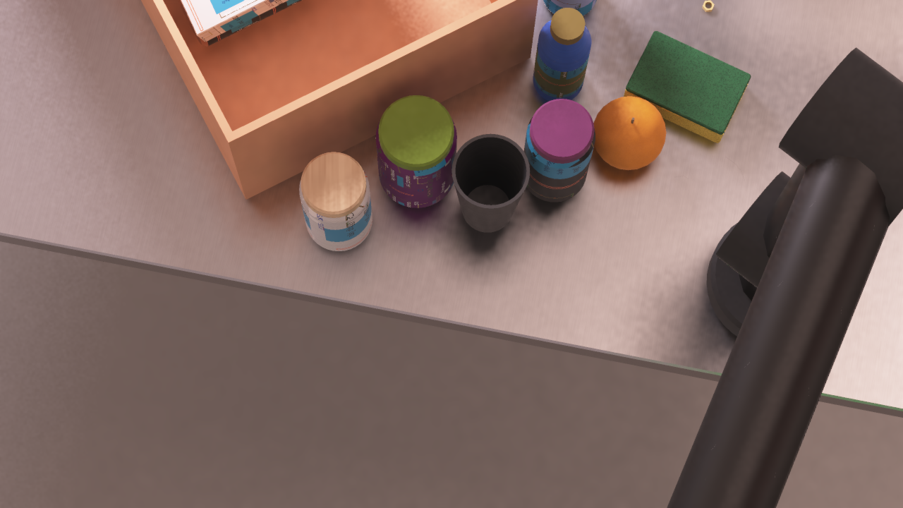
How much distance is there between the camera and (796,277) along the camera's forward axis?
1467 mm

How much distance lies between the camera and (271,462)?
2.655 meters

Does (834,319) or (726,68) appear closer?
(834,319)

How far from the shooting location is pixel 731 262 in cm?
175.3

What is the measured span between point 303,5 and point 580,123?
32.4cm

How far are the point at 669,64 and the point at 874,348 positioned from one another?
32.2 cm

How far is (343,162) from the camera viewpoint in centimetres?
178.0

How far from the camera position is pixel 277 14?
6.368 feet

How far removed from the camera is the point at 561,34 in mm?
1790

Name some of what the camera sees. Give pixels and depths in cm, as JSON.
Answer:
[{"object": "jar", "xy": [336, 201], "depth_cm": 177.1}]

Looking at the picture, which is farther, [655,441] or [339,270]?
[655,441]

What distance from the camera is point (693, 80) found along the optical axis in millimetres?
1897

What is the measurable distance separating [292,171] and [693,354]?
404 mm

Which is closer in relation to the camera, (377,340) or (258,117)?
(258,117)

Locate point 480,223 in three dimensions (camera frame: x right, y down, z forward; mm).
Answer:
(26, -28, 1851)

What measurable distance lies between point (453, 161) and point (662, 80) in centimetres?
23.6

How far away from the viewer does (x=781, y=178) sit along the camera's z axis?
68.68 inches

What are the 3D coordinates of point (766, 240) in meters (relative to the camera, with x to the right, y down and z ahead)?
(0.264, -0.012, 1.717)
